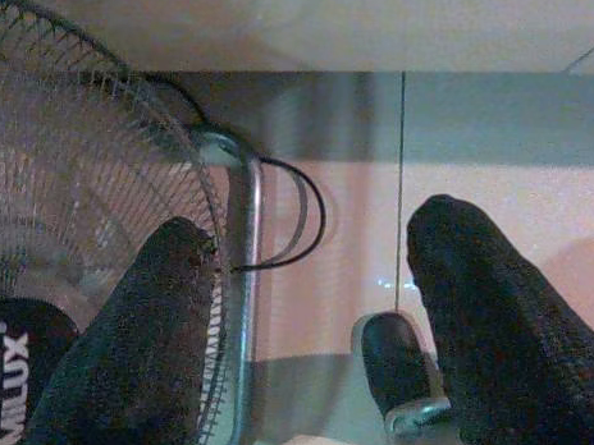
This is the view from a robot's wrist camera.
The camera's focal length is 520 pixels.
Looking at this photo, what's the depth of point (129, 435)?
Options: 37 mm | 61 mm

61 mm

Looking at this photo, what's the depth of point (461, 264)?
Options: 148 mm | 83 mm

83 mm

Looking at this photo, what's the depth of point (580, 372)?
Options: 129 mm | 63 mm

63 mm

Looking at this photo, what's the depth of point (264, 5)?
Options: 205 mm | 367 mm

367 mm

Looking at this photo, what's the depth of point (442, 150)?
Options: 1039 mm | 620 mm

620 mm

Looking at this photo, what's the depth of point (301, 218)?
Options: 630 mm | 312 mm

630 mm

